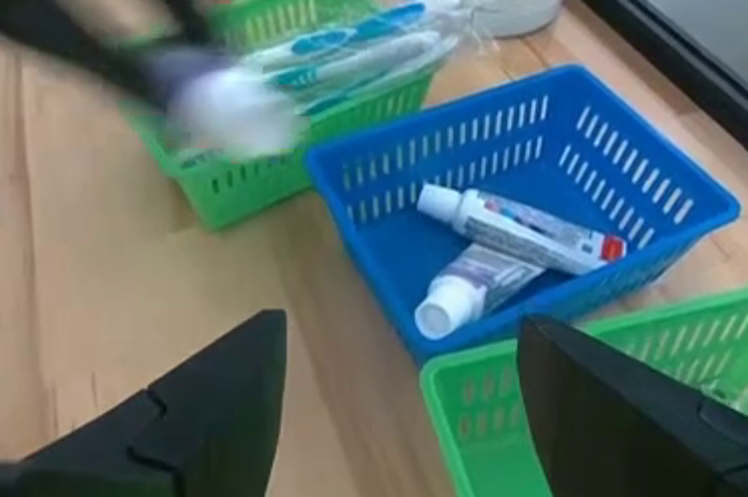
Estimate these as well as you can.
i need the depth for the blue bin at x=544, y=141
A rough figure will do. Reply in plain English. Maybe 346 millimeters.
How much approach distance remains between the fingertips and the small white toothpaste tube at x=508, y=227? A rough figure will do. Reply in plain English. Around 191 millimeters forward.
Is the blue bin at x=544, y=141 on the left or right of the gripper as seen in the photo? Reply in plain English. Right for the blue bin at x=544, y=141.
to reach the small white toothpaste tube at x=508, y=227 do the jaws go right? yep
